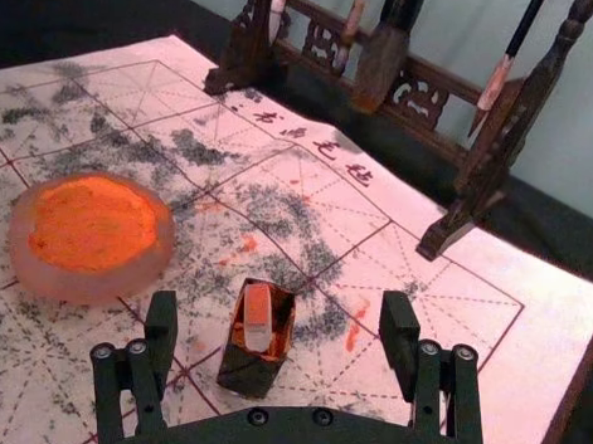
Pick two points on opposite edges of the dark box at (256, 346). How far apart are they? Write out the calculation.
Real size ≈ 5.4 cm
Opposite edges: (243, 395), (275, 284)
Size in pixels = √((275 − 243)² + (395 − 284)²) = 116 px
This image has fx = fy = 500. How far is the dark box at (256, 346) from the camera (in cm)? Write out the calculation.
Distance from the camera = focal length × real size ÷ size in pixels = 500 × 5.4 ÷ 116 = 23.3 cm
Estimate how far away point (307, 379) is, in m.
0.25
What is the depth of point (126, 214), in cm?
30.4
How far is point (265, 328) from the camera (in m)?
0.19
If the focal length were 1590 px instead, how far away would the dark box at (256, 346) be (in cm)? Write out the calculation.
Distance from the camera = focal length × real size ÷ size in pixels = 1590 × 5.4 ÷ 116 = 74.0 cm
